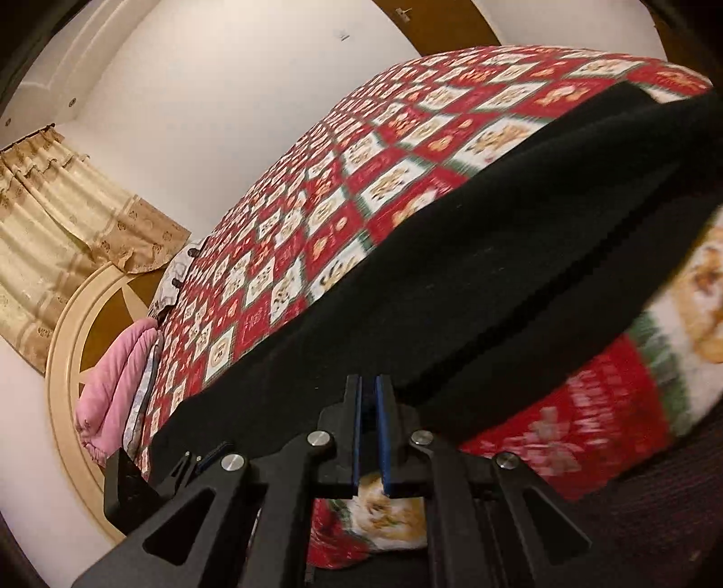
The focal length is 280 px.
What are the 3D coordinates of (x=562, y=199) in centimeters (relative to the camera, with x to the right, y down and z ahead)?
(8.9, -5.0, 9.3)

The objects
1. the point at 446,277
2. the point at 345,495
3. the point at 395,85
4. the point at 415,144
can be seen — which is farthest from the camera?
the point at 395,85

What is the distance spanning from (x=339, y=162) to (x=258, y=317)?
33.6cm

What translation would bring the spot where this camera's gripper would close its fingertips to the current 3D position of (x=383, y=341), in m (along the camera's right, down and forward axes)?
(0.009, -0.021, 0.018)

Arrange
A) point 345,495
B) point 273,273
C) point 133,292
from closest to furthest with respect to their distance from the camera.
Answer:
point 345,495 < point 273,273 < point 133,292

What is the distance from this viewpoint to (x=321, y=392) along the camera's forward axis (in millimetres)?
175

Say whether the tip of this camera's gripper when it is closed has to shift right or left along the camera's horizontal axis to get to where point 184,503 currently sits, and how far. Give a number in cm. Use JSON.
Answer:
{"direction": "left", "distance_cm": 4.5}

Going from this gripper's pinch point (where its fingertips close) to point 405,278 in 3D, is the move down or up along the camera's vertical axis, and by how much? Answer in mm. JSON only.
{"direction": "up", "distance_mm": 54}

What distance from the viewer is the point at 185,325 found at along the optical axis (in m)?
0.707

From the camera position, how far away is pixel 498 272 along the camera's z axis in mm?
108

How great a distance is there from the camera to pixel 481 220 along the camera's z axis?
0.400ft

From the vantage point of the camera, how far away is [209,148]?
180.0cm

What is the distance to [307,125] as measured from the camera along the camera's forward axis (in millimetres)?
1900

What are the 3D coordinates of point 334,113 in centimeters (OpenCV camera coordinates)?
(-14.2, -95.8, 109.1)

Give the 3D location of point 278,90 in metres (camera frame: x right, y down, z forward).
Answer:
(-0.690, -1.779, 1.630)

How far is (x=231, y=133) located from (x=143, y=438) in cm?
226.8

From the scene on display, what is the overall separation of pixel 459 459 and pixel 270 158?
2520mm

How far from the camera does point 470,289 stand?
4.61 inches

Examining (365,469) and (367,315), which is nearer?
(365,469)

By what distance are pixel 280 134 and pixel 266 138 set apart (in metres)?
0.123

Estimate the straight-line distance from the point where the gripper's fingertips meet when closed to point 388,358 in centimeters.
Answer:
2.0

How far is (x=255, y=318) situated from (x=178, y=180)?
244.2 cm

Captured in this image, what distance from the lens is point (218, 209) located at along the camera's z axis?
7.224 feet

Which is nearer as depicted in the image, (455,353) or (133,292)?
(455,353)

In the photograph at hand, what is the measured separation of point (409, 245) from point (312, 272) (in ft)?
0.594

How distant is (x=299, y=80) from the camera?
1.612 meters

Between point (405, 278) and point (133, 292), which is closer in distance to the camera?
point (405, 278)
